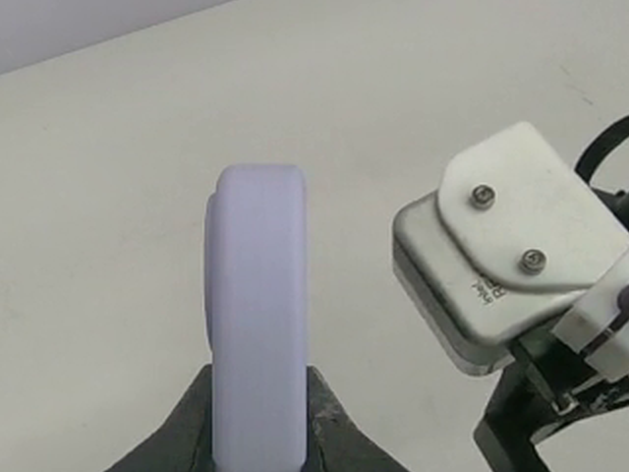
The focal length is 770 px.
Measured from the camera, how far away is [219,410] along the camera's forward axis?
98 mm

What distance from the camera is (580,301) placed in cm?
16.5

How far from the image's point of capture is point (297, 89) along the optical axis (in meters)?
0.704

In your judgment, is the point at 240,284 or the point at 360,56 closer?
the point at 240,284

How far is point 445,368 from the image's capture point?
52.7 centimetres

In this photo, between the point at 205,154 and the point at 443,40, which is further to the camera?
the point at 443,40

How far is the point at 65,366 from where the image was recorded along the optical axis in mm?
523

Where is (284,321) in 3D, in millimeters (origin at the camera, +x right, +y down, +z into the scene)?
(-4, 11, 100)

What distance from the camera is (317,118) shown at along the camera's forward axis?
680 millimetres

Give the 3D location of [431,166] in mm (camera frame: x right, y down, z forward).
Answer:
(95, -56, 646)

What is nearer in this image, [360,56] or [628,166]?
[628,166]

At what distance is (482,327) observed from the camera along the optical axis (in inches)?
6.73

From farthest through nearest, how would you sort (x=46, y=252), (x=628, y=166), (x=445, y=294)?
1. (x=628, y=166)
2. (x=46, y=252)
3. (x=445, y=294)

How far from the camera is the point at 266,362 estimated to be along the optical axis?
9.9 cm

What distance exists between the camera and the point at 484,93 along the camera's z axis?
2.305 feet

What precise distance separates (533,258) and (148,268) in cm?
44.1

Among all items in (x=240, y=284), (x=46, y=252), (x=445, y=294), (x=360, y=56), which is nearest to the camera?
(x=240, y=284)

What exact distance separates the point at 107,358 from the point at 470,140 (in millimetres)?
351

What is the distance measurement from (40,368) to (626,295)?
447 millimetres

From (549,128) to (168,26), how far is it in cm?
37.0

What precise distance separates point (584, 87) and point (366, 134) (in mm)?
206

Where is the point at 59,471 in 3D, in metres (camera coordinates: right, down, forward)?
(-0.163, 0.150, 0.475)
